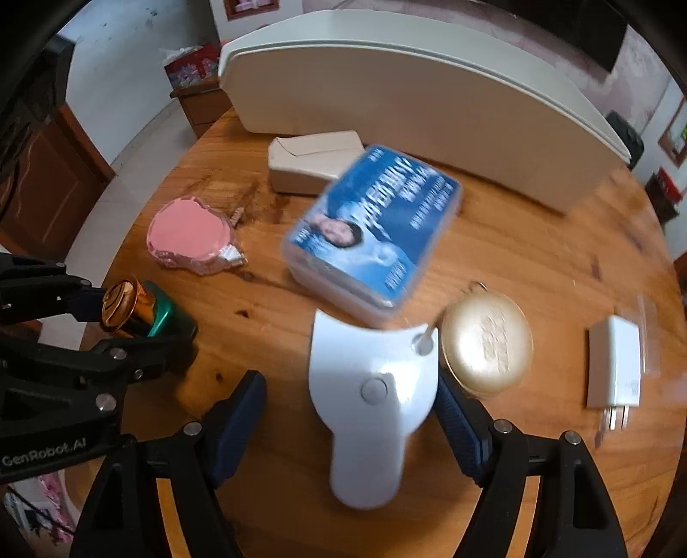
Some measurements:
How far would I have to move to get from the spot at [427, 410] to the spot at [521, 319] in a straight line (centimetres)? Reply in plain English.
distance from the spot at [427, 410] to the spot at [521, 319] is roughly 6.6 cm
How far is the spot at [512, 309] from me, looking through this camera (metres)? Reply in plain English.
The range from the camera to the spot at [512, 309] is 0.111 m.
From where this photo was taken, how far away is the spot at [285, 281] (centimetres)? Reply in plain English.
In this image, the depth of the spot at [285, 281] is roughly 13.1 cm.
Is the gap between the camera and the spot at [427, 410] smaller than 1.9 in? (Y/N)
N
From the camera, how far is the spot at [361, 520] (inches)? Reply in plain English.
The z-distance from the camera to the spot at [361, 520] is 3.6 in.
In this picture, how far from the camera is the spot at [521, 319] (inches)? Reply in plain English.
The spot at [521, 319] sits 4.3 in from the camera.
